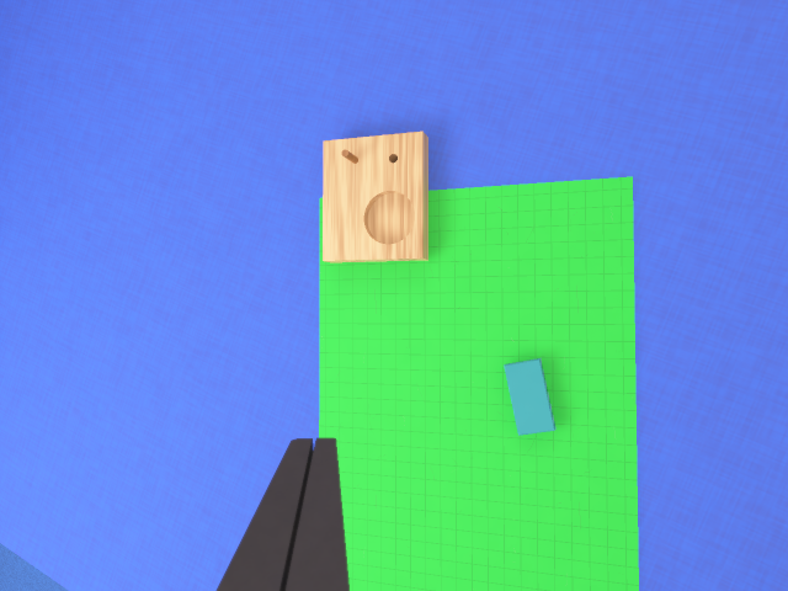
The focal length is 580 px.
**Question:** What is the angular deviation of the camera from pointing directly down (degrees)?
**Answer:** 18

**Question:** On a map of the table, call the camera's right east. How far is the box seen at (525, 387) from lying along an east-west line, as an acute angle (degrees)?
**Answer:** 79

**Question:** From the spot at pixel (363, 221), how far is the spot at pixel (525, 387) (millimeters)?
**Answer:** 183

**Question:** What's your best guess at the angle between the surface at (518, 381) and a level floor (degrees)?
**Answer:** 0

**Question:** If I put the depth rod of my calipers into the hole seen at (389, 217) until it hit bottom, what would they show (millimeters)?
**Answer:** 9

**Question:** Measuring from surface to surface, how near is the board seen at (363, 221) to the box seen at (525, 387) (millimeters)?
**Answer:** 104

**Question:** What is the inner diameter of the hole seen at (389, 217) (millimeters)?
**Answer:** 43

